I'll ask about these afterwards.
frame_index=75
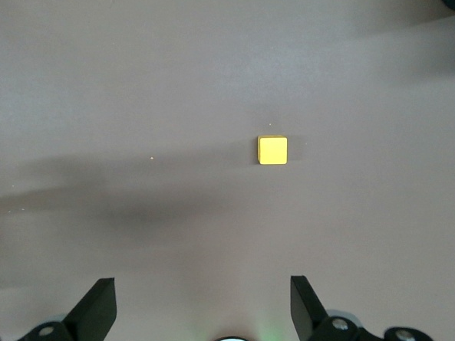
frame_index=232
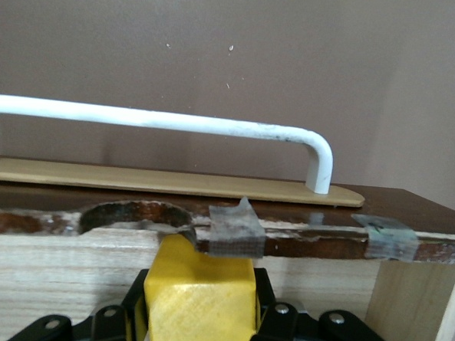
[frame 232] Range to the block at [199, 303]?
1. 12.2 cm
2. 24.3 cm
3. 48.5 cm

1. 12.2 cm

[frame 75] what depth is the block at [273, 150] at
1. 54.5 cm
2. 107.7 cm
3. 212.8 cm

1. 54.5 cm

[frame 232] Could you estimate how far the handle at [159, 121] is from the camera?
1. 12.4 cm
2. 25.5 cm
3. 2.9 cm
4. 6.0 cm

1. 12.4 cm

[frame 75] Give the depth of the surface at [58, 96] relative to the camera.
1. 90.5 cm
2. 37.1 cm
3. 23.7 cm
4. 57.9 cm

4. 57.9 cm

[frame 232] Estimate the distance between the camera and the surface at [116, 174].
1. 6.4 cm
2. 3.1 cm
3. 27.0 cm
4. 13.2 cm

4. 13.2 cm

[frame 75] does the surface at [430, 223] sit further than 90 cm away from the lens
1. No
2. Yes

1. No

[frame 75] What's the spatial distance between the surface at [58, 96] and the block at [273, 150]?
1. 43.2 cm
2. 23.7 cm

1. 43.2 cm

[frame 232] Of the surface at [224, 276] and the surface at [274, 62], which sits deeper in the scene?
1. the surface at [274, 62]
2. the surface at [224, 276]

1. the surface at [274, 62]

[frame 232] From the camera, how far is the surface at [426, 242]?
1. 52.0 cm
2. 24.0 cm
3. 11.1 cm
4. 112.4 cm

3. 11.1 cm

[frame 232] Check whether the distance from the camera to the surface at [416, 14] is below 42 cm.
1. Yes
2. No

1. Yes

